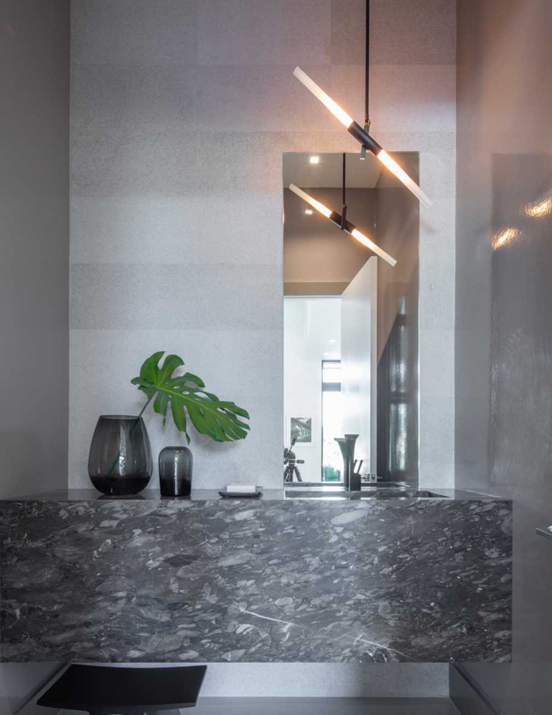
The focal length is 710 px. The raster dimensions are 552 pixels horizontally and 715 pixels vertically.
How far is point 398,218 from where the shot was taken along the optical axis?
2.67 meters

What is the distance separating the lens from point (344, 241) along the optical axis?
2.65 meters

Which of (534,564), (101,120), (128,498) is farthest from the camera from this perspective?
(101,120)

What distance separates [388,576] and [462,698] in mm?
678

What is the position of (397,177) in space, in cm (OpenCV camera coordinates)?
(45, -66, 261)

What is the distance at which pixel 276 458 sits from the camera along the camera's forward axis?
263cm

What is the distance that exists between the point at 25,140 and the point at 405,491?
176cm

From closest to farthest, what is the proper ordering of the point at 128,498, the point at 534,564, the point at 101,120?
1. the point at 534,564
2. the point at 128,498
3. the point at 101,120

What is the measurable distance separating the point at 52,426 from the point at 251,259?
0.94 meters

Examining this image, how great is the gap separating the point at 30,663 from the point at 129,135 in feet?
6.17

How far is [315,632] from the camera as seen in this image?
2158 mm

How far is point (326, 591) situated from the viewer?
2171 millimetres

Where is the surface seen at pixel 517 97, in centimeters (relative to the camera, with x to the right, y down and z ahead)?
(70, -76, 205)

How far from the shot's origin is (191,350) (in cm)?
265

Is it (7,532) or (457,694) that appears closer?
(7,532)

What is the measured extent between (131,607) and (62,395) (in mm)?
826

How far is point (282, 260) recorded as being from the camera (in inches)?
105

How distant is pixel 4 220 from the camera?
205 cm

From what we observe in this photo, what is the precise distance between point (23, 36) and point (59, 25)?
42 cm

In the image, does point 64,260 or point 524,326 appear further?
point 64,260

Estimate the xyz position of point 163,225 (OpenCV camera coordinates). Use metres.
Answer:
(-0.43, -0.50, 2.67)

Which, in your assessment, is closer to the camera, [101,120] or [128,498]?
[128,498]

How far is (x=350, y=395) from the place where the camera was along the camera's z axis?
2.65 m
